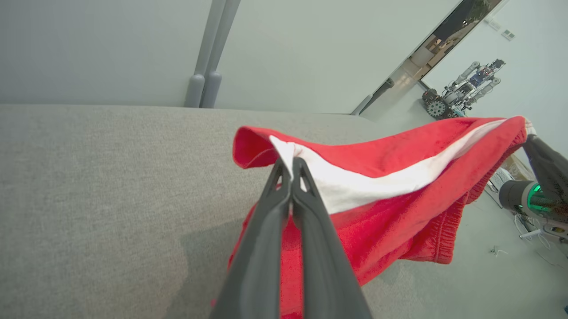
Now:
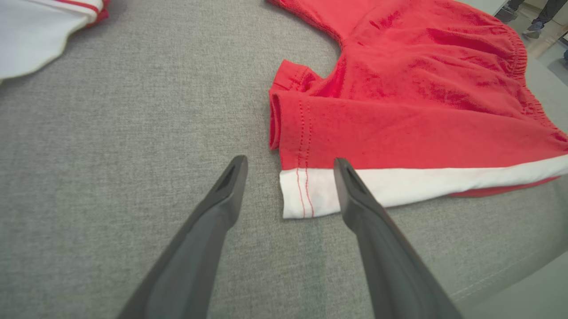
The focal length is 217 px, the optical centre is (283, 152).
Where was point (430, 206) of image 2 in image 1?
out of view
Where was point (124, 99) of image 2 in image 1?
out of view
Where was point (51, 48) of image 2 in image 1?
out of view
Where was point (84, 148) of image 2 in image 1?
out of view
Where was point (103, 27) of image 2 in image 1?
out of view
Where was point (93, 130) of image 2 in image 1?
out of view
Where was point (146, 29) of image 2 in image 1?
out of view
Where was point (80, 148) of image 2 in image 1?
out of view
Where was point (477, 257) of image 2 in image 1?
out of view
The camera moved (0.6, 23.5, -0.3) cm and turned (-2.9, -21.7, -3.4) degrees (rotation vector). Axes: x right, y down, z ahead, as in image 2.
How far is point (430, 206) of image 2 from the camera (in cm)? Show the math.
In image 1: out of view, so can't triangulate
Estimated depth ~ 14.5 cm
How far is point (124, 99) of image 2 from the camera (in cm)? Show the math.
In image 1: out of view, so can't triangulate
Estimated depth ~ 12.1 cm
